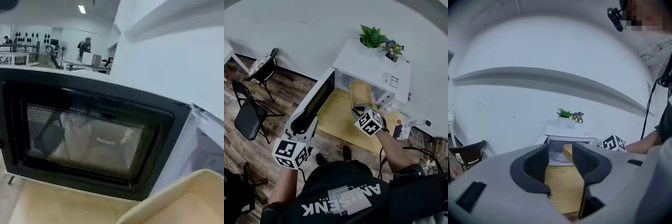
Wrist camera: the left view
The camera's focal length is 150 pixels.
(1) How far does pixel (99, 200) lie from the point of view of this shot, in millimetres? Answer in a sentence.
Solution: In this image, the depth of pixel (99, 200) is roughly 312 millimetres.
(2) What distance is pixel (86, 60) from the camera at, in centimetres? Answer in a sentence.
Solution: Pixel (86, 60) sits 355.6 centimetres from the camera.
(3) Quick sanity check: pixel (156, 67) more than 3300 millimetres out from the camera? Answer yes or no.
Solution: No.
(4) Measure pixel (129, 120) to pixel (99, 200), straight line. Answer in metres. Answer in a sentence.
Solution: Between pixel (129, 120) and pixel (99, 200), the distance is 0.209 metres.
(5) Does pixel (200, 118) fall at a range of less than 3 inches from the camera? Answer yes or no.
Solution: No.
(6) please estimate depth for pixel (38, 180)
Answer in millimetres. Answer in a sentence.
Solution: The depth of pixel (38, 180) is 316 millimetres.
